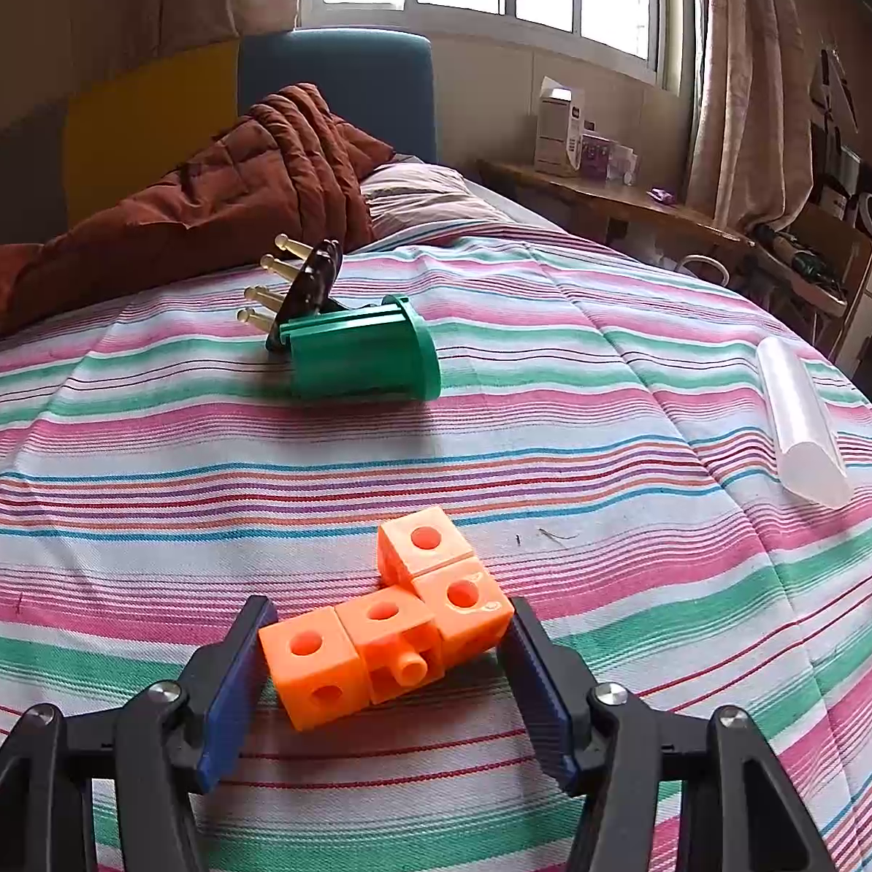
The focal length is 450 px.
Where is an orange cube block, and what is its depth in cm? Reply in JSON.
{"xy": [389, 626], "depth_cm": 9.7}
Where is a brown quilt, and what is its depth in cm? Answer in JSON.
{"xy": [288, 171], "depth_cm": 32.6}
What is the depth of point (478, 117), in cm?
85.7
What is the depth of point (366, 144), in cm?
46.4
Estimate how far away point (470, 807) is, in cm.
8.4
